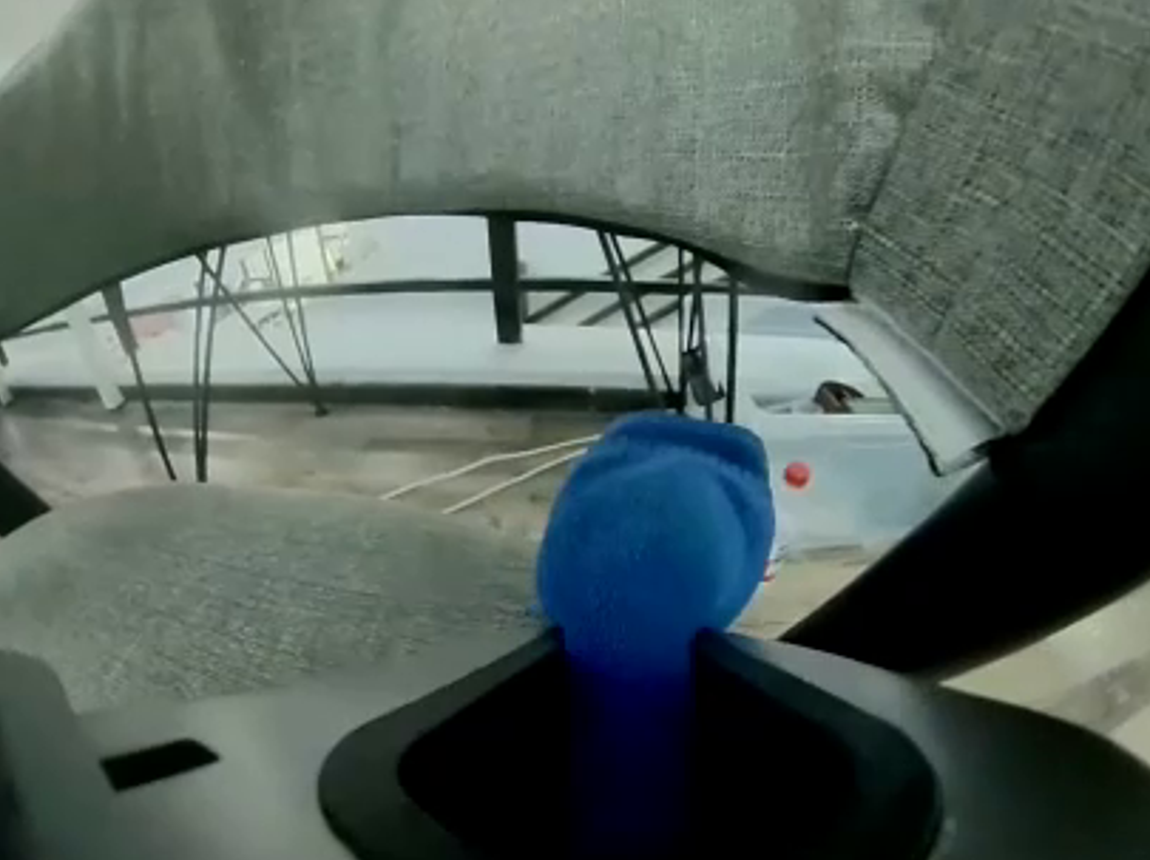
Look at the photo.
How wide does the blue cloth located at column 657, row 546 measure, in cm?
Around 6.1 cm, I'd say.

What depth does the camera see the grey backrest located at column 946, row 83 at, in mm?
56 mm, roughly.

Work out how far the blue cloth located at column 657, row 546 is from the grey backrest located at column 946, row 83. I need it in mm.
~117 mm

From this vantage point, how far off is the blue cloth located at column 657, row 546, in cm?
The blue cloth located at column 657, row 546 sits about 10.6 cm away.

